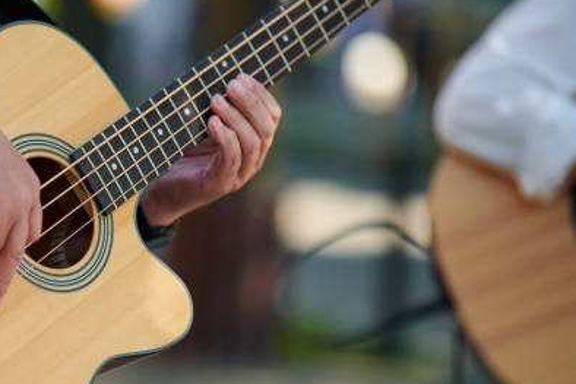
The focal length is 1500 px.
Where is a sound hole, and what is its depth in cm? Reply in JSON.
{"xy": [62, 216], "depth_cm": 136.5}
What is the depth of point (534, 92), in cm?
182.0
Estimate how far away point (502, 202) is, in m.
1.901
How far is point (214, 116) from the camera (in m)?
1.396
